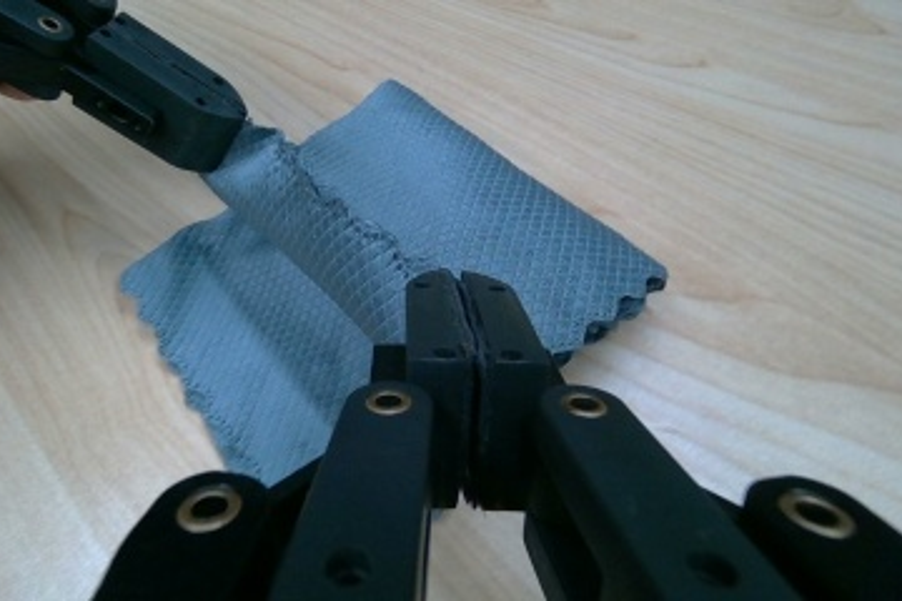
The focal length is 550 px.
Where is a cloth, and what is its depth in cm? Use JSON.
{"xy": [306, 236], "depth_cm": 12.0}
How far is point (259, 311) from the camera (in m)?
0.169
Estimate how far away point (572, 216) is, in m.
0.147
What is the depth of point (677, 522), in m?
0.052
